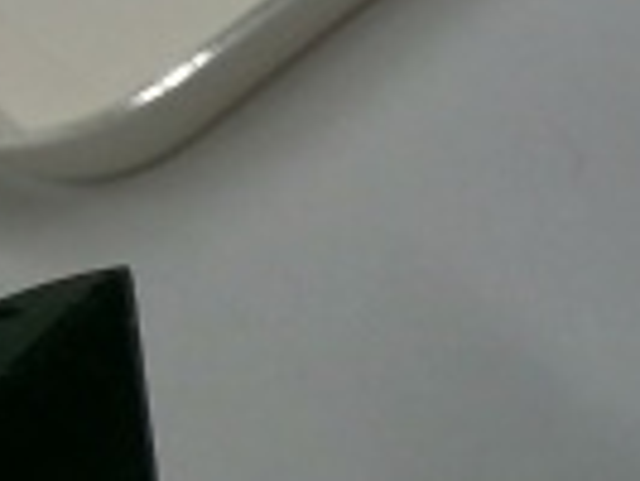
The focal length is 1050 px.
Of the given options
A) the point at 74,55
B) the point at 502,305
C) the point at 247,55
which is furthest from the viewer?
the point at 74,55

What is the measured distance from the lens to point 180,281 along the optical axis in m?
0.17

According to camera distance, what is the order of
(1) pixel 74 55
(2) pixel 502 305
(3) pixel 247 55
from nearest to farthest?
(2) pixel 502 305 < (3) pixel 247 55 < (1) pixel 74 55

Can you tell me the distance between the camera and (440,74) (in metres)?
0.17

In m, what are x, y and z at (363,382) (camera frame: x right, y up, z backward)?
(0.006, -0.019, -0.146)

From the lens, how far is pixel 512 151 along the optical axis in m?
0.16

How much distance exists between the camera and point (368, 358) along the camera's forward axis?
14.7cm

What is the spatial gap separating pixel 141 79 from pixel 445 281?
6.9 cm

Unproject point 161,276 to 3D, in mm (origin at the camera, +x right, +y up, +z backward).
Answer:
(-23, -5, -166)

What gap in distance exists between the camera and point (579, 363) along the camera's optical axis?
0.450ft

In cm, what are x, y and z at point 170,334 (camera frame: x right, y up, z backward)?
(-2.0, -1.4, -16.0)

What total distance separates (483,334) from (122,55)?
8.7 cm

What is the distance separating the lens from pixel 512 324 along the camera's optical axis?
143 millimetres

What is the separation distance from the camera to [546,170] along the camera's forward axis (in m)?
0.16

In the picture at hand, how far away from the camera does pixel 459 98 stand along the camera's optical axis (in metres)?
0.17

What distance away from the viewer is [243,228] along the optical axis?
0.549 feet

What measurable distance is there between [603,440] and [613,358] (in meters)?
0.01

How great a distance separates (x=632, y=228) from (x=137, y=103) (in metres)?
0.07

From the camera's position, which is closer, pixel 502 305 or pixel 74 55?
pixel 502 305

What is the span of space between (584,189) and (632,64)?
0.086 ft

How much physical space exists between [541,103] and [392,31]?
0.03 m
